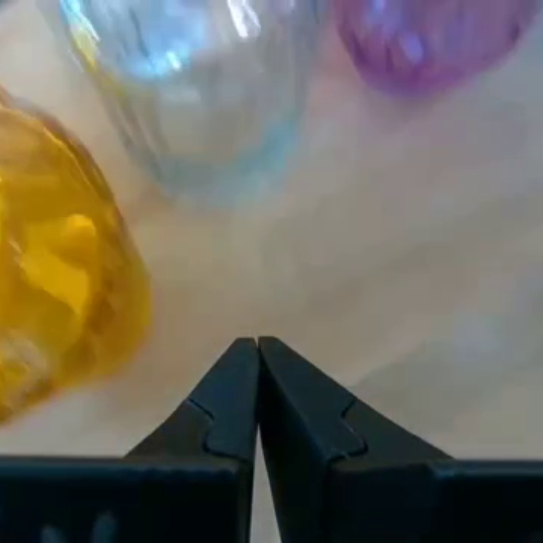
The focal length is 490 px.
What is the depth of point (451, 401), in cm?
20.2
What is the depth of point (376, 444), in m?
0.061
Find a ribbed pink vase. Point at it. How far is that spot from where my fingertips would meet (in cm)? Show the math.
Where the fingertips would meet: pixel (261, 361), depth: about 11.0 cm
Ribbed pink vase: pixel (421, 42), depth: about 14.3 cm
Forward = object depth - fingertip depth = 14.3 - 11.0 = 3.3 cm
Right of the fingertips: about 5.0 cm
Down from the fingertips: about -8.8 cm
Total distance = sqrt(forward^2 + right^2 + down^2) = sqrt(3.3^2 + 5.0^2 + (-8.8)^2) = 10.6 cm
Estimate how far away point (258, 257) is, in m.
0.172
